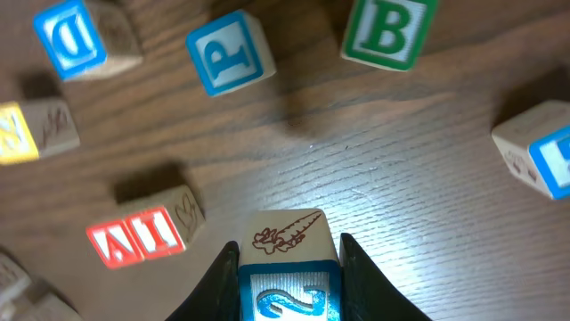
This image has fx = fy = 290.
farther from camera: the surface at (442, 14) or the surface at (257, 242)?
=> The surface at (442, 14)
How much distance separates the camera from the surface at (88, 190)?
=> 7.9 inches
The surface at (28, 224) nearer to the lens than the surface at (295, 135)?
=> No
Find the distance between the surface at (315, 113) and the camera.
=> 6.4 inches
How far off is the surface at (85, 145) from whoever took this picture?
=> 7.5 inches
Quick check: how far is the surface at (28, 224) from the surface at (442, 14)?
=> 12.1 inches
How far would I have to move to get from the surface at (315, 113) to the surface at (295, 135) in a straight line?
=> 0.7 inches
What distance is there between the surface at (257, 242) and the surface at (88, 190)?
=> 6.7 inches
